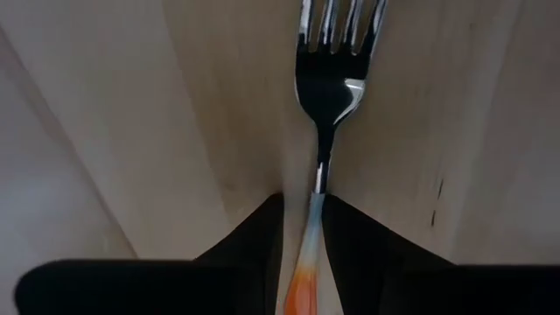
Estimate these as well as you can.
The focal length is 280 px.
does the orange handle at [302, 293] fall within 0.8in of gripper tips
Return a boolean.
false

